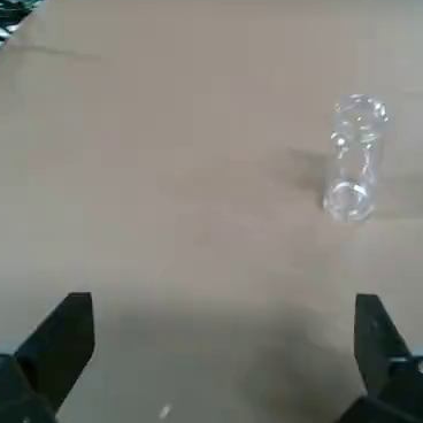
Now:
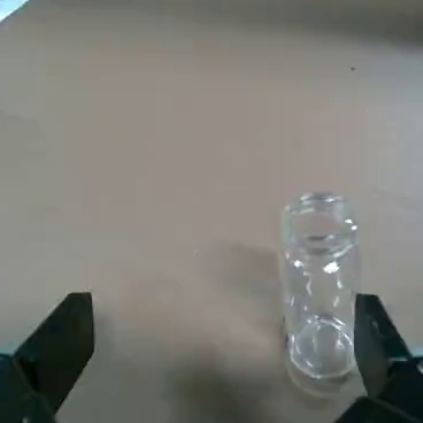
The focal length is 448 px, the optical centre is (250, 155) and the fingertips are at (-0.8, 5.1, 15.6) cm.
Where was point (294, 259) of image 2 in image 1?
[339, 137]
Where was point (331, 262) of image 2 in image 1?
[365, 144]
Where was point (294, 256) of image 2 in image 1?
[339, 136]
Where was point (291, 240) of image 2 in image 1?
[338, 125]
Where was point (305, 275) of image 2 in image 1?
[344, 150]
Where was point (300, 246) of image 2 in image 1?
[344, 129]
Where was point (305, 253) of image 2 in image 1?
[347, 134]
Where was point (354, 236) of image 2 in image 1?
[384, 127]
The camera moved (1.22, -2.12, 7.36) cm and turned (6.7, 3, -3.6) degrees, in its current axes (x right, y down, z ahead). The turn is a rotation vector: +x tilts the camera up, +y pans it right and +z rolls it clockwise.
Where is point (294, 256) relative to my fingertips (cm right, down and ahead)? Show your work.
In image 1: (339, 136)
Lens distortion: small
Corrected for the turn = (339, 136) rotated by (-6.7, -3, 3.6) degrees = (314, 193)
Parallax in y = 193 - 256 = -63 px
Pixels from centre = 193 - 155 = 38 px
Depth = (focal length × move down - pixels from centre × move ahead) / parallax = (448 × (-2.12) - 38 × 7.36) / (-63) = (-949.76 - 279.68) / (-63) = -1229.44 / (-63) = 19.5 cm
Right of the camera = (x - centre x) × depth / focal length = (294 - 250) × 19.5 / 448 = 1.9 cm
Down from the camera = (y - centre y) × depth / focal length = (256 - 155) × 19.5 / 448 = 4.4 cm
Offset = (right, down, depth) - fingertips = (1.9, 4.4, 19.5) - (-0.8, 5.1, 15.6) = (2.7, -0.7, 3.9) cm
If I closed now, would that point be between the fingertips? no
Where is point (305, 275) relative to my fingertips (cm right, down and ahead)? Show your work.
In image 1: (344, 150)
Lens distortion: small
Corrected for the turn = (344, 150) rotated by (-6.7, -3, 3.6) degrees = (319, 208)
Parallax in y = 208 - 275 = -67 px
Pixels from centre = 208 - 155 = 53 px
Depth = (focal length × move down - pixels from centre × move ahead) / parallax = (448 × (-2.12) - 53 × 7.36) / (-67) = (-949.76 - 390.08) / (-67) = -1339.84 / (-67) = 20.0 cm
Right of the camera = (x - centre x) × depth / focal length = (305 - 250) × 20.0 / 448 = 2.5 cm
Down from the camera = (y - centre y) × depth / focal length = (275 - 155) × 20.0 / 448 = 5.4 cm
Offset = (right, down, depth) - fingertips = (2.5, 5.4, 20.0) - (-0.8, 5.1, 15.6) = (3.3, 0.3, 4.4) cm
If I closed now, would that point be between the fingertips? no
